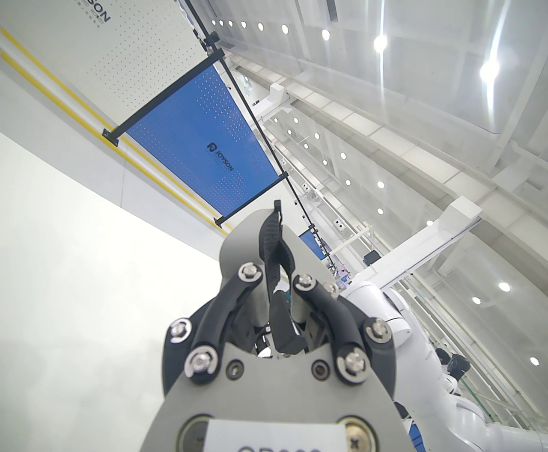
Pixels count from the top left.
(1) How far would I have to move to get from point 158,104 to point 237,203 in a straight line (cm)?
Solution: Best guess: 139.4 centimeters.
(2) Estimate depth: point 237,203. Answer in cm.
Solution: That's 272.2 centimeters.
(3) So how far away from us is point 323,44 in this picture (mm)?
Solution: About 4076 millimeters.
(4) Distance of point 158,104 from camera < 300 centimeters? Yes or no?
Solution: Yes
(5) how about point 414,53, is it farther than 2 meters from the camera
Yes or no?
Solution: Yes
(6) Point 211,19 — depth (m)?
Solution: Close to 6.047 meters.
